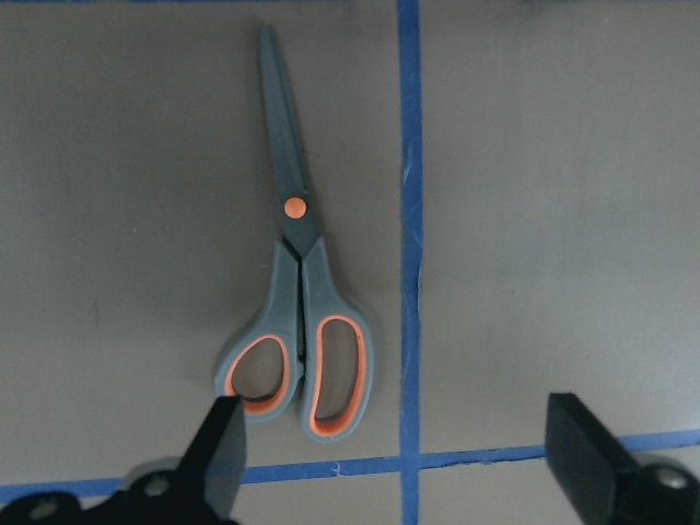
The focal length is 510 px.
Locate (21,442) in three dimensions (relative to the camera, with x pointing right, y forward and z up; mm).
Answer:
(-169, 254, -92)

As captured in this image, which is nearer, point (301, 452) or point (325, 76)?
point (325, 76)

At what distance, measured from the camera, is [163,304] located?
0.25 metres

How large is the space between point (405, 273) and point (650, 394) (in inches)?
6.08

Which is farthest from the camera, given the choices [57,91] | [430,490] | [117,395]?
[430,490]

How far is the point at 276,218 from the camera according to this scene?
24.7 cm

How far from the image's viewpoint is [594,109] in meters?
0.25

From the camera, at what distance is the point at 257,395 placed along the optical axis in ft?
0.85

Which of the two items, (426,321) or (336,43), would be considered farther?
(426,321)

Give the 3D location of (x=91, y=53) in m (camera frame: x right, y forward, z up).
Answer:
(-0.118, 0.226, 0.093)

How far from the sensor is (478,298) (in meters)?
0.26

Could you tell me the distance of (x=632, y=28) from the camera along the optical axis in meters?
0.24

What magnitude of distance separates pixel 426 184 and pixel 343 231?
4.6 centimetres

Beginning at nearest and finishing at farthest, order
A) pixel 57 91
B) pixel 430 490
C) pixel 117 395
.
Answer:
1. pixel 57 91
2. pixel 117 395
3. pixel 430 490

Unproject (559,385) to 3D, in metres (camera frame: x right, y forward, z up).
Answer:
(0.110, 0.273, -0.067)

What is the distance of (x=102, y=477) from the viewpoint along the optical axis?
0.26 meters

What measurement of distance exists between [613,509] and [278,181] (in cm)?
18.7

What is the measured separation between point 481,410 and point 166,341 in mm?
168

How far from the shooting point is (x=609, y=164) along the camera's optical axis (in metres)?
0.25

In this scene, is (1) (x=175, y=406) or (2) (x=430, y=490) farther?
(2) (x=430, y=490)

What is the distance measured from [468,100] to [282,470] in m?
0.21

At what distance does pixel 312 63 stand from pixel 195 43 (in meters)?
0.05

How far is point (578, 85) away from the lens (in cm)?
24.4
